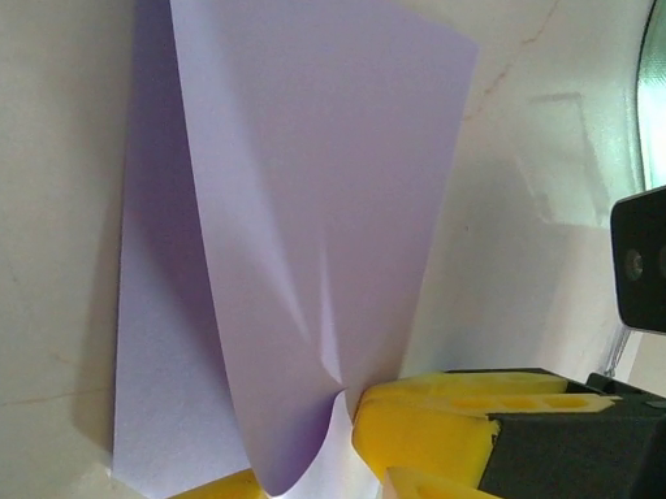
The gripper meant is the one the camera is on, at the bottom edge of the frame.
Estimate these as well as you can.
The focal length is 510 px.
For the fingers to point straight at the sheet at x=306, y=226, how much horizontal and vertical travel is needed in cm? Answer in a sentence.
Shift it 0.5 centimeters to the left and 3.7 centimeters up.
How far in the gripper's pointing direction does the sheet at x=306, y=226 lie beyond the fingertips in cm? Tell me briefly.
4.4 centimeters more.
